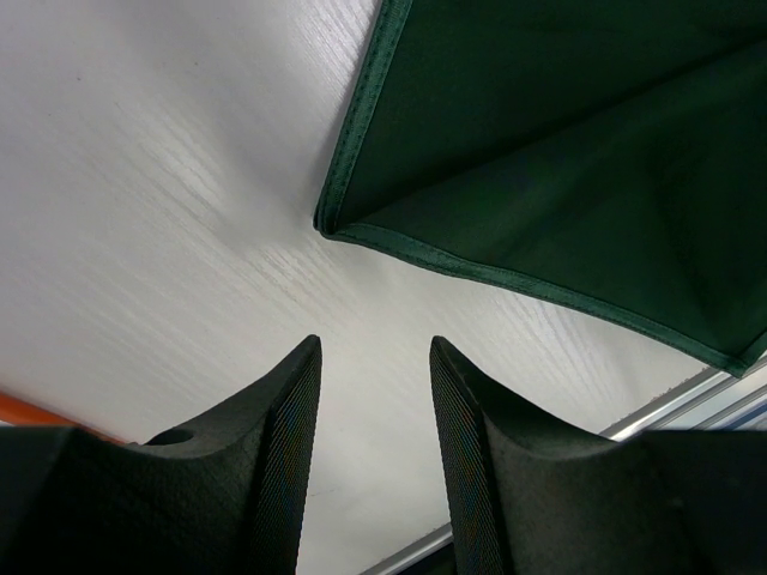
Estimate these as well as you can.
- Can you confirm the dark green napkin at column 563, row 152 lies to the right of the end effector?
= yes
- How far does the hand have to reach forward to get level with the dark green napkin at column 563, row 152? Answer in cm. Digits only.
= 6.3
